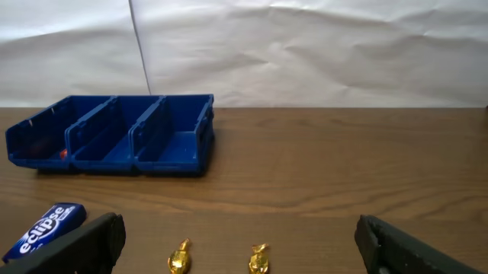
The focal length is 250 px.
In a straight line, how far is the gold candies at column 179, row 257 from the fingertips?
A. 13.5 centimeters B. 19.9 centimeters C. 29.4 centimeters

B. 19.9 centimeters

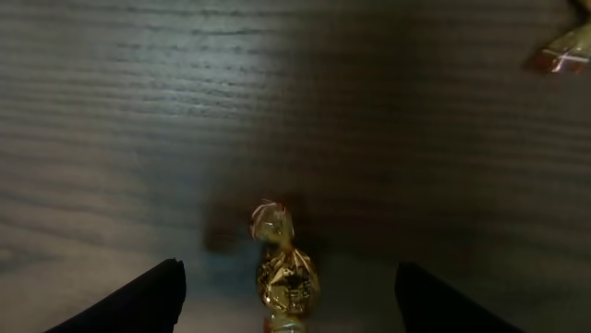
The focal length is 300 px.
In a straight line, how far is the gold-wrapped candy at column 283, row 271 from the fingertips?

0.6 centimeters

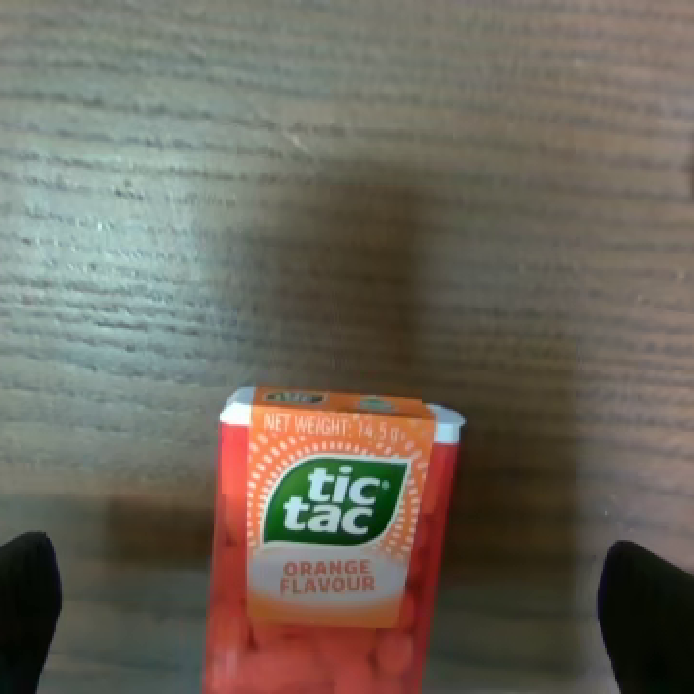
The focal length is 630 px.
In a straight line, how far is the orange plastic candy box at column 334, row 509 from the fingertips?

1.6 centimeters

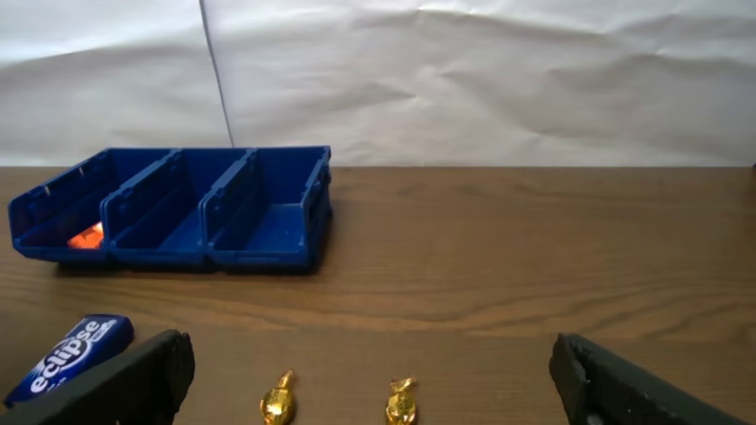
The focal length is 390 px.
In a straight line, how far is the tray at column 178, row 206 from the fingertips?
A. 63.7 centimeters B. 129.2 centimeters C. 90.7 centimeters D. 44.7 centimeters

D. 44.7 centimeters

